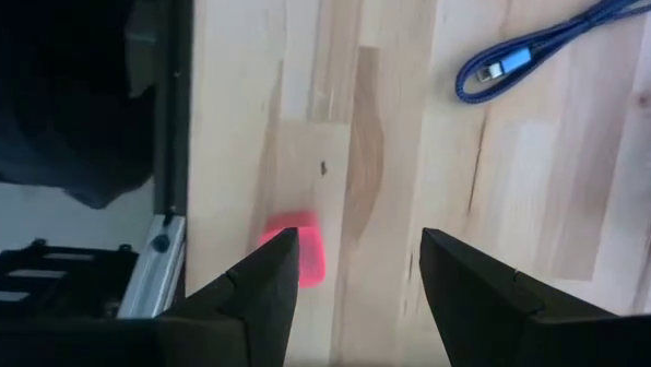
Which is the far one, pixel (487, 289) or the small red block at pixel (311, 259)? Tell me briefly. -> Farther: the small red block at pixel (311, 259)
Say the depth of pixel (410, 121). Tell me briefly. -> I'd say 21.6 centimeters.
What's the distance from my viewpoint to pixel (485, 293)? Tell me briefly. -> Depth: 7.0 centimeters.
